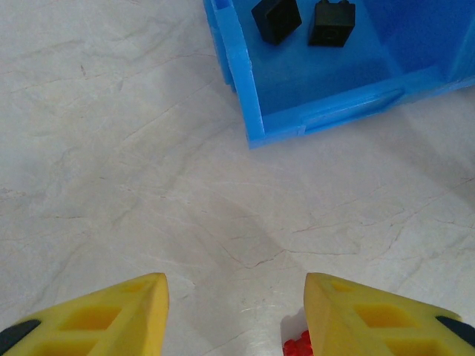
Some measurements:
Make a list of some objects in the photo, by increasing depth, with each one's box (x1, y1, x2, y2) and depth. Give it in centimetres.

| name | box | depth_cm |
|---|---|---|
| black toy brick | [308, 0, 356, 47] | 23.1 |
| black toy brick | [252, 0, 302, 45] | 24.0 |
| blue plastic bin | [204, 0, 475, 148] | 24.0 |

